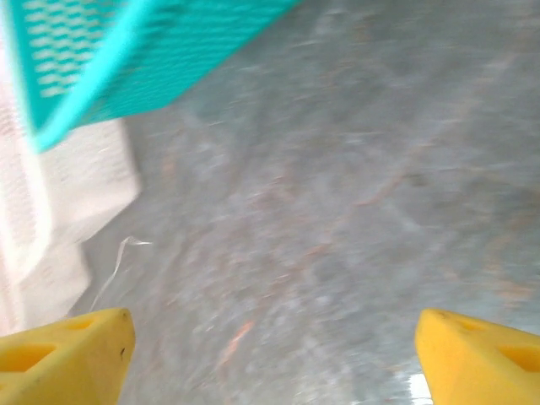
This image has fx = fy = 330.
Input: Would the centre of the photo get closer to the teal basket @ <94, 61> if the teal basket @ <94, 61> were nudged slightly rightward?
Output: Yes
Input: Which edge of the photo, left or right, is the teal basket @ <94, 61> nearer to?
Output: Left
